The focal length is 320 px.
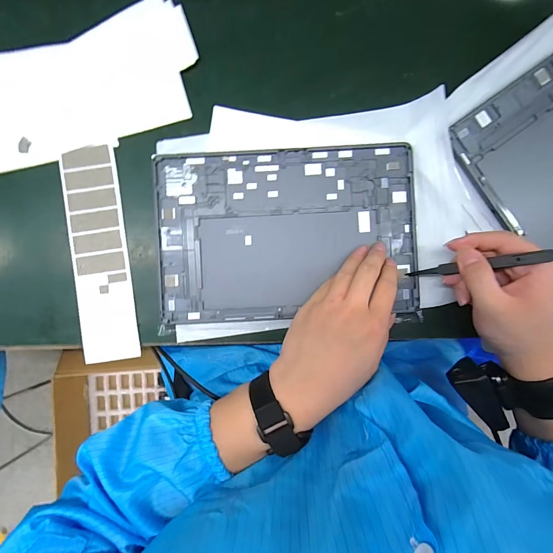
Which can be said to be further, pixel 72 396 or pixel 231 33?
pixel 72 396

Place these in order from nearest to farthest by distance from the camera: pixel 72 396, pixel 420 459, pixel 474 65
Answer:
pixel 420 459 → pixel 474 65 → pixel 72 396

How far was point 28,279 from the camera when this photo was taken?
0.327 metres

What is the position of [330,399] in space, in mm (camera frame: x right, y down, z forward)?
(43, 97, 255)

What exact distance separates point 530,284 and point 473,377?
4.06 inches

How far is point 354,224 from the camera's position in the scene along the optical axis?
1.072 feet

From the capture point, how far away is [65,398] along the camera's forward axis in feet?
2.622

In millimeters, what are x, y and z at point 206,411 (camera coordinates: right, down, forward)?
(-60, 115, 277)

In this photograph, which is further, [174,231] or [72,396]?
[72,396]

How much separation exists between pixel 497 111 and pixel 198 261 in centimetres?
32.0

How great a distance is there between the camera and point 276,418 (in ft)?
0.812

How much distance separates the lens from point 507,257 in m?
0.264

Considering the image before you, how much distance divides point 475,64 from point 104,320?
17.32 inches

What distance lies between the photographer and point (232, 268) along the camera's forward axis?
12.92 inches

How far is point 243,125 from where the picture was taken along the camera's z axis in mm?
329

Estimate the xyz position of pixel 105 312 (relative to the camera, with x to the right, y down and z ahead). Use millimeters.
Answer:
(-172, 37, 328)

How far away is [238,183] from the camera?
0.326 m

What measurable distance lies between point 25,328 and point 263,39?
38.1cm

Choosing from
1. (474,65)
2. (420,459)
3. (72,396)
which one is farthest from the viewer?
(72,396)

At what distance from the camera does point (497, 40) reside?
0.308 m

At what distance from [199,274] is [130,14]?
0.274 m

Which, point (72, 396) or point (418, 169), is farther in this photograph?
point (72, 396)

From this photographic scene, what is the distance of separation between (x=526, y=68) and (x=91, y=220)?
1.466 ft
